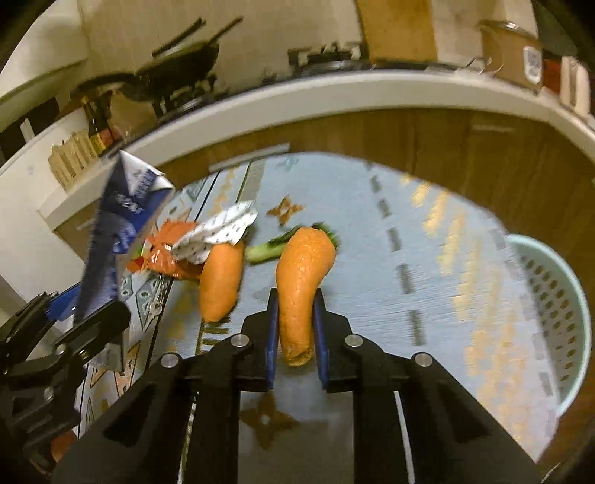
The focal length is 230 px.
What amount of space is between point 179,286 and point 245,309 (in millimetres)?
90

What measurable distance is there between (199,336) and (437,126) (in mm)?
471

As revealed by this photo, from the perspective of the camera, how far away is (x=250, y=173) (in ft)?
1.08

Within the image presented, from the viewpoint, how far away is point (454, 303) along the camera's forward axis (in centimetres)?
13.5

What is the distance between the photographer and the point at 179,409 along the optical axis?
5.1cm

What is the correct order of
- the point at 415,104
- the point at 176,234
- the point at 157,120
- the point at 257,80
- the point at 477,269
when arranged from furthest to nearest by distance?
the point at 157,120
the point at 257,80
the point at 415,104
the point at 176,234
the point at 477,269

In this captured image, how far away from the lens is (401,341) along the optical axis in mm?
132

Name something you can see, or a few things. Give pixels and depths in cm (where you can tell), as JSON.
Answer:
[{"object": "orange carrot", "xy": [301, 283], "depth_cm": 10.5}, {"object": "patterned tablecloth", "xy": [409, 223], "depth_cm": 19.3}, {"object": "crumpled white paper", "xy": [218, 231], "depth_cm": 20.1}, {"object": "pale green perforated basket", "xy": [550, 309]}, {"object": "green vegetable stem", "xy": [266, 251], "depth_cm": 20.3}]

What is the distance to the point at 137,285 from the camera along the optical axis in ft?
0.78

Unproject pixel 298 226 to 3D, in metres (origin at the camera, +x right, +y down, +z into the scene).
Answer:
(0.002, -0.016, 0.228)

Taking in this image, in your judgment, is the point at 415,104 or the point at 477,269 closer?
the point at 477,269

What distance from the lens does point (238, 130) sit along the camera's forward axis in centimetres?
31.5

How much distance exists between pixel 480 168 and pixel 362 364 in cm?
54.6

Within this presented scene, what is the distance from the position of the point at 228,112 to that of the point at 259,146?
0.258 feet

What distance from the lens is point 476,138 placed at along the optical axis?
12.79 inches

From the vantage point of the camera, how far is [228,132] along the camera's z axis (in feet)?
1.03

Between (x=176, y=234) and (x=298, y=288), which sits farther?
(x=176, y=234)

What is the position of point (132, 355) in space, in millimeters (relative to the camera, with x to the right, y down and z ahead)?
(-170, 117, 171)
